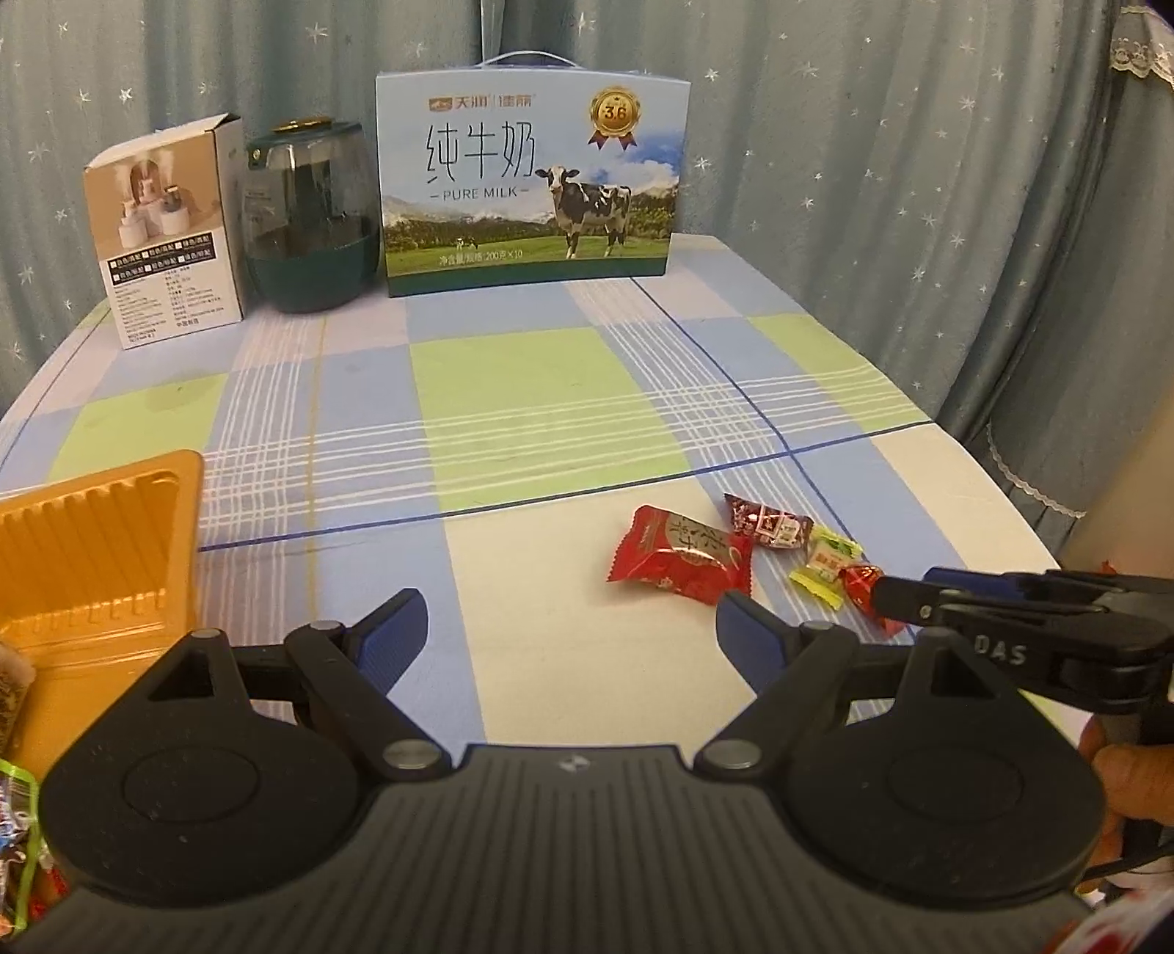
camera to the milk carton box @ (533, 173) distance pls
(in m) 0.427 meters
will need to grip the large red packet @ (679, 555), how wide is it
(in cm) 3.6 centimeters
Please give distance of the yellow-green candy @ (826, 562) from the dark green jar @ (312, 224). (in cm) 45.1 centimeters
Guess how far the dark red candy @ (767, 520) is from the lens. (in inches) 11.0 inches
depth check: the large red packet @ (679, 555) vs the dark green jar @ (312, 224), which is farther The dark green jar
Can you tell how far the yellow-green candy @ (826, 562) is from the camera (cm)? 26.4 centimeters
